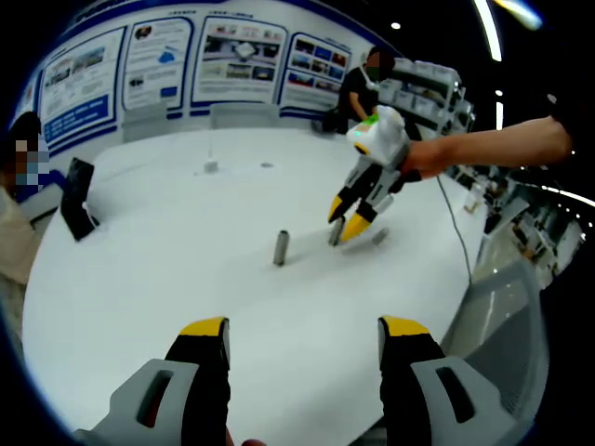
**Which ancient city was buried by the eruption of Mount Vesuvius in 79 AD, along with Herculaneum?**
Pompeii was buried by the eruption.

**Please tell me the depth of the point near (281, 246) as seen from the camera. Reply in plain English.**
25.7 centimeters.

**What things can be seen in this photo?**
White table, small grey cylinders, grippers, people, wall posters, shelves

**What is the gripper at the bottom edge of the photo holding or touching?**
Nothing; its jaws are open and empty.

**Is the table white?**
Yes, it is white.

